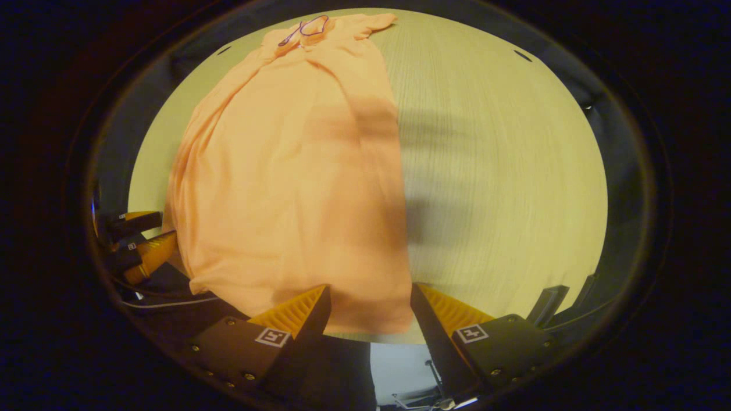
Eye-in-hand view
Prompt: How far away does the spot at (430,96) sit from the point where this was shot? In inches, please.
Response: Its depth is about 5.3 inches.

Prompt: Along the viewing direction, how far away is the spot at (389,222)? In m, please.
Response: 0.126 meters or so.

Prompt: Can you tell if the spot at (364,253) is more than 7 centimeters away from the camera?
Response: yes

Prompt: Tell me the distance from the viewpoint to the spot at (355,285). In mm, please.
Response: About 124 millimeters.

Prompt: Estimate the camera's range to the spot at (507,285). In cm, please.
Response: Roughly 11.5 centimeters.

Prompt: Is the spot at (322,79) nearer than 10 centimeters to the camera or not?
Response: no

